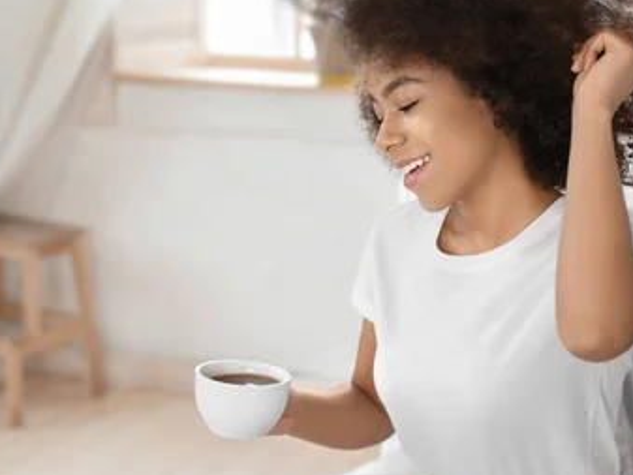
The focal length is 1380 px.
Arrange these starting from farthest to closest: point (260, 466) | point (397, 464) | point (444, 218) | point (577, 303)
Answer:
point (260, 466)
point (397, 464)
point (444, 218)
point (577, 303)

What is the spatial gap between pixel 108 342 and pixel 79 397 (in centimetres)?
19

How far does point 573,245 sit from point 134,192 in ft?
8.13

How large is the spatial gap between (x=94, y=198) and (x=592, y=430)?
245 cm

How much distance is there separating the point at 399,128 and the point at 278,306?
7.04 feet

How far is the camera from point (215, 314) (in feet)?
11.7

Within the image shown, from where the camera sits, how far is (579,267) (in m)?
1.20

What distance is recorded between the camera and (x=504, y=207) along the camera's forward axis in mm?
1399

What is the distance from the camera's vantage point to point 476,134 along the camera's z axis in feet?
4.48

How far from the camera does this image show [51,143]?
362cm

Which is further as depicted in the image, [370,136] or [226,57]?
[226,57]

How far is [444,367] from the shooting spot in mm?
1366

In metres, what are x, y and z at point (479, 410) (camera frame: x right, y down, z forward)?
(0.16, 0.17, 1.33)

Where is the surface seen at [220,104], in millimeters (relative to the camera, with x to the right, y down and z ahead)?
(-236, -329, 3419)

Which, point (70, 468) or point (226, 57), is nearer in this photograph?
point (70, 468)

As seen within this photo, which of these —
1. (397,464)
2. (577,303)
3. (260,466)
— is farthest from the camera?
(260,466)

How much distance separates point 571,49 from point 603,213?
0.72 feet

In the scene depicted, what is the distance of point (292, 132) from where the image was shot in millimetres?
3367

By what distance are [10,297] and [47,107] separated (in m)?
0.68

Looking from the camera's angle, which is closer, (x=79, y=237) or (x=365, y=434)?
(x=365, y=434)

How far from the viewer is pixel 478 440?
1.35m

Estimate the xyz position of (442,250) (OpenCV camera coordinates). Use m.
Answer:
(0.13, 0.01, 1.46)

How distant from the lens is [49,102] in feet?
11.1
